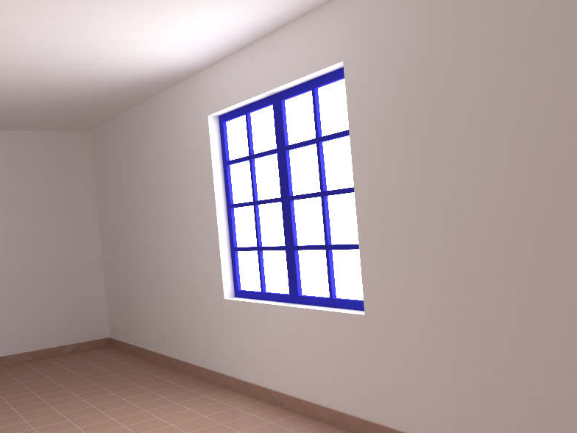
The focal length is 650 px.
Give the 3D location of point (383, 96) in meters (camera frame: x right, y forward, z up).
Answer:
(0.50, 3.41, 0.63)

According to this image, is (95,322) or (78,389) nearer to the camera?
(78,389)

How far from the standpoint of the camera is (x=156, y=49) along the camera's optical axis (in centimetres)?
444

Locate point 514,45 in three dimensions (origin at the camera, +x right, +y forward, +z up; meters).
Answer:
(0.94, 2.72, 0.71)

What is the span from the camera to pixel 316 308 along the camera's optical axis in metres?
4.08

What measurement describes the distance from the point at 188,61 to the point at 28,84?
1.32 m

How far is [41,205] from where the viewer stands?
728 cm

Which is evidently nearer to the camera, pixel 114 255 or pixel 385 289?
pixel 385 289

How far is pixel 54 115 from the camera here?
6463mm

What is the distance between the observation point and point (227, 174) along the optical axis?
5109mm

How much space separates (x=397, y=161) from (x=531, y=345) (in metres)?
1.14

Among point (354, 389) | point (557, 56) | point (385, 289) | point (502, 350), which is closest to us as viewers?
point (557, 56)

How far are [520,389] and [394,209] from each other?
1.09 metres

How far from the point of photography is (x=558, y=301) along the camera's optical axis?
2615 millimetres

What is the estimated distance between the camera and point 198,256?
544cm

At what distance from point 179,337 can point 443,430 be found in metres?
3.22

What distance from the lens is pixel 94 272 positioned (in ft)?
24.8

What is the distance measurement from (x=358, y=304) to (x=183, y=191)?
229cm

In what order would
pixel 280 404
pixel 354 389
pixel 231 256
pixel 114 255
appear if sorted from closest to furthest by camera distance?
pixel 354 389
pixel 280 404
pixel 231 256
pixel 114 255

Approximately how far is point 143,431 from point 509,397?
2425 mm

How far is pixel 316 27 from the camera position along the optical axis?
12.6 ft

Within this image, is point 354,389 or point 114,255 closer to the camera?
point 354,389

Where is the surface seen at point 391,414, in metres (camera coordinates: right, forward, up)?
(0.56, 3.53, -1.08)
